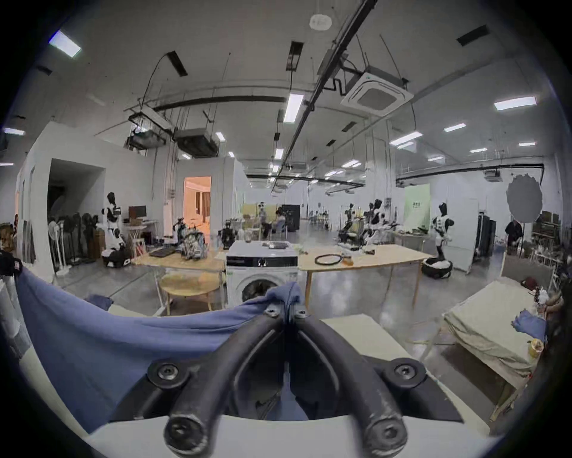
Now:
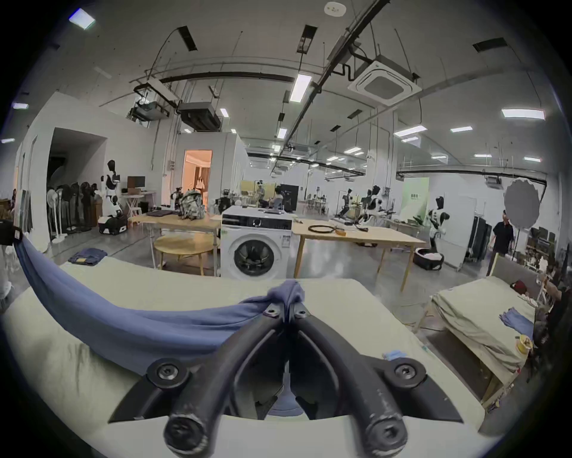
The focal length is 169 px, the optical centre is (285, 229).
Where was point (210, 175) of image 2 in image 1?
[211, 201]
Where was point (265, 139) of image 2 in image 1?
[263, 159]
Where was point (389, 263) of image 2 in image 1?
[398, 278]
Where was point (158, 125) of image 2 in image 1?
[156, 153]
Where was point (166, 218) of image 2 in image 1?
[170, 259]
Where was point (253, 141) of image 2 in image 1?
[251, 162]
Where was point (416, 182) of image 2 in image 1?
[417, 190]
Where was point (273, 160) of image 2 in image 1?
[273, 180]
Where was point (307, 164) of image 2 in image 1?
[307, 181]
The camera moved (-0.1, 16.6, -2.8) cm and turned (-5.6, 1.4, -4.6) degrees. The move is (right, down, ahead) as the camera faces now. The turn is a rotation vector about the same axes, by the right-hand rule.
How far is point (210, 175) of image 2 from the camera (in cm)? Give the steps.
Same point in image 1: (211, 201)
Lens distortion: too large to triangulate
Estimated depth ≈ 564.5 cm
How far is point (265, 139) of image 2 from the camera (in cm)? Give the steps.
Same point in image 1: (263, 159)
Lens distortion: too large to triangulate
Estimated depth ≈ 811.8 cm
